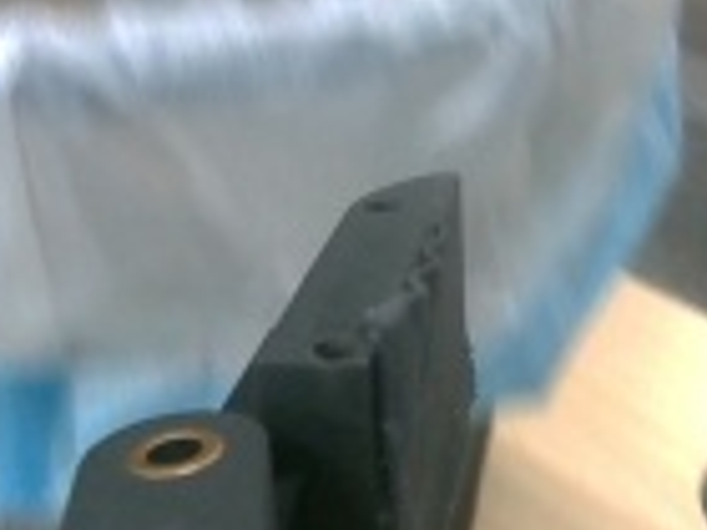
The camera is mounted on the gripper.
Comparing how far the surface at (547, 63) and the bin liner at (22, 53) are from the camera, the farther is the surface at (547, 63).
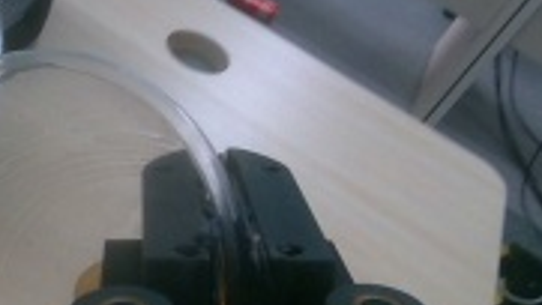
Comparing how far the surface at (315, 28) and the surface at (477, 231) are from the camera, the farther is the surface at (315, 28).
